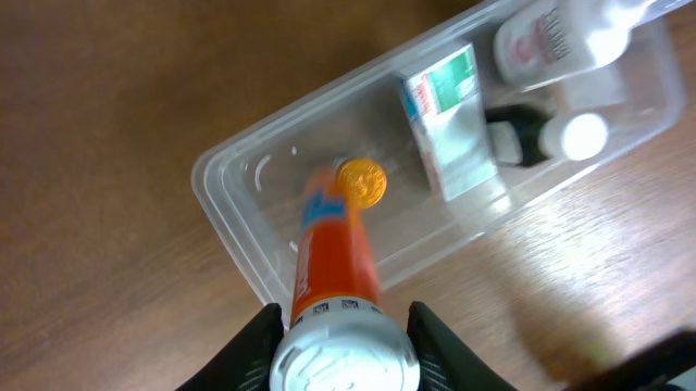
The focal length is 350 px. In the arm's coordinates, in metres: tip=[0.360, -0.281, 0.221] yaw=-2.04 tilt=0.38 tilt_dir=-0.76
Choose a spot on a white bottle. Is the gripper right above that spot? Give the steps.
White bottle: pixel (563, 37)
Where the gripper would land: (346, 321)
Gap right in the picture: about 0.171 m
Gap up in the picture: about 0.134 m
Picture right, in the arm's axes = (cos(yaw), sin(yaw)) = (cos(-2.04), sin(-2.04)) = (-0.452, -0.892)
Picture up, in the arm's axes = (-sin(yaw), cos(yaw)) = (0.892, -0.452)
Move = gap right * picture right + gap up * picture up = 0.171 * (-0.452, -0.892) + 0.134 * (0.892, -0.452) = (0.042, -0.213) m
New position = tip + move = (0.360, -0.281) + (0.042, -0.213) = (0.402, -0.494) m
Length of the move = sqrt(0.042^2 + (-0.213)^2) = 0.217 m
Lined up (within 0.02 m)? 0.217 >= 0.02, so no
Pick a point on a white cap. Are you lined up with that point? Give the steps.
White cap: pixel (573, 134)
Where the gripper would land: (346, 321)
Gap right in the picture: about 0.158 m
Gap up in the picture: about 0.062 m
Picture right, in the arm's axes = (cos(yaw), sin(yaw)) = (cos(-2.04), sin(-2.04)) = (-0.452, -0.892)
Picture up, in the arm's axes = (-sin(yaw), cos(yaw)) = (0.892, -0.452)
Move = gap right * picture right + gap up * picture up = 0.158 * (-0.452, -0.892) + 0.062 * (0.892, -0.452) = (-0.016, -0.169) m
New position = tip + move = (0.360, -0.281) + (-0.016, -0.169) = (0.344, -0.450) m
Length of the move = sqrt((-0.016)^2 + (-0.169)^2) = 0.170 m
Lined up (within 0.02 m)? 0.170 >= 0.02, so no
